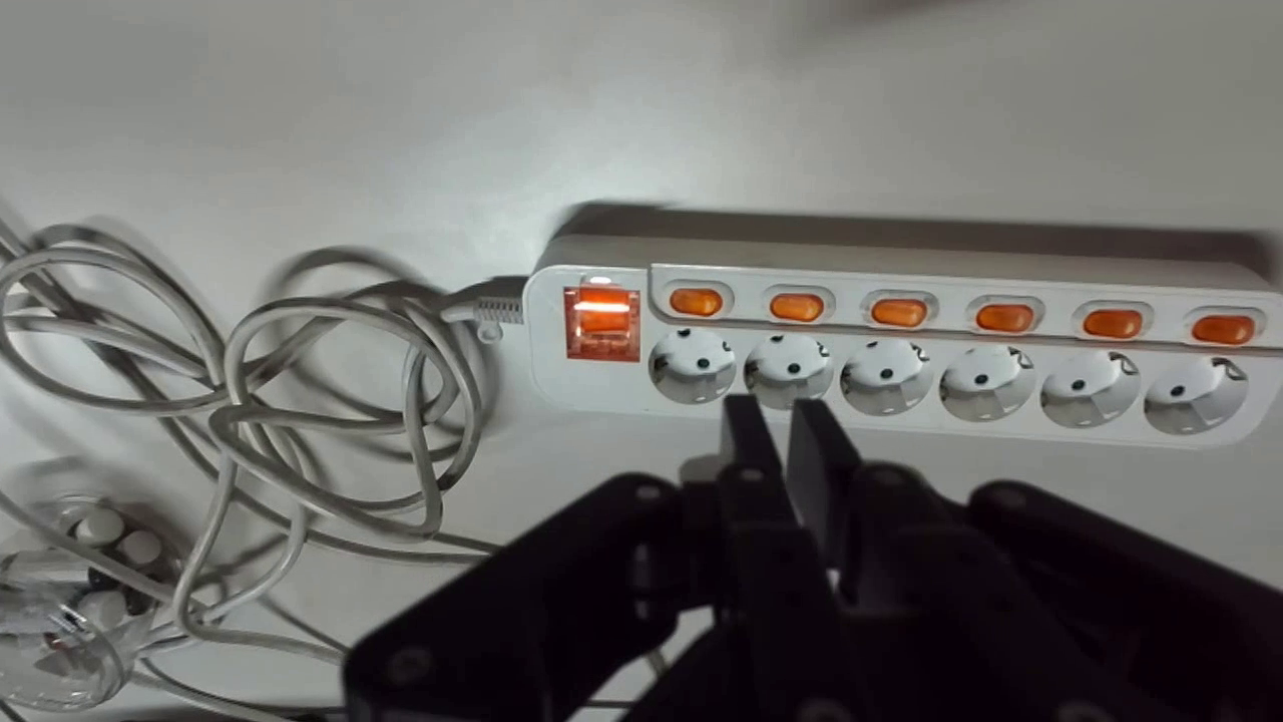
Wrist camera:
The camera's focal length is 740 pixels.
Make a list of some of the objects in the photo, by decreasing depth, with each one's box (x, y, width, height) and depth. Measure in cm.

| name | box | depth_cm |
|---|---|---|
| clear plastic jar | [0, 499, 156, 213] | 44.5 |
| white power strip | [524, 236, 759, 212] | 30.1 |

